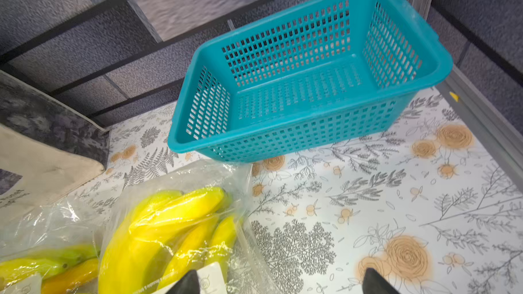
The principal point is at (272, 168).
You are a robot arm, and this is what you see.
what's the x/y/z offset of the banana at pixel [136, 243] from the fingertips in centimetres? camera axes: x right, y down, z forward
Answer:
-16.2, 2.7, 12.4
